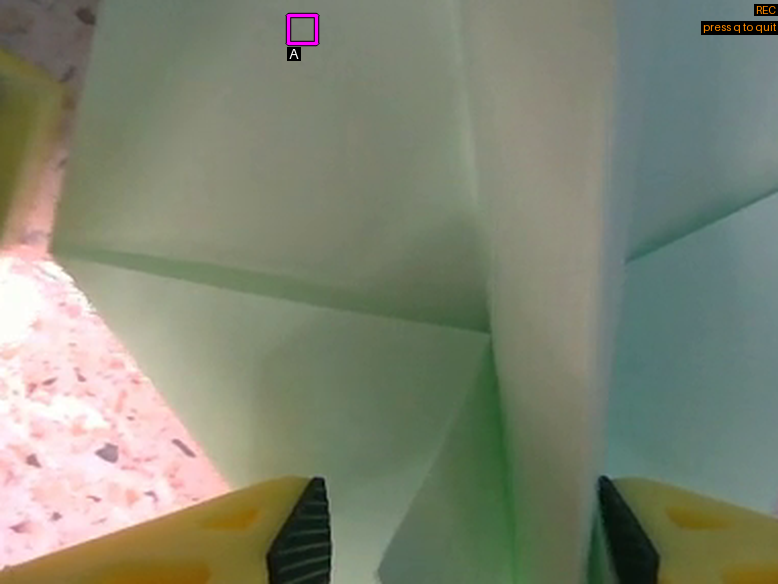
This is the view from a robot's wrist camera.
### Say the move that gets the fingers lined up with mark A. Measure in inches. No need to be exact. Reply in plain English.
Adjust 1 inch to the left and 2 inches up.

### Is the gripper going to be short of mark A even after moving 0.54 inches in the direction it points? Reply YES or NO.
YES

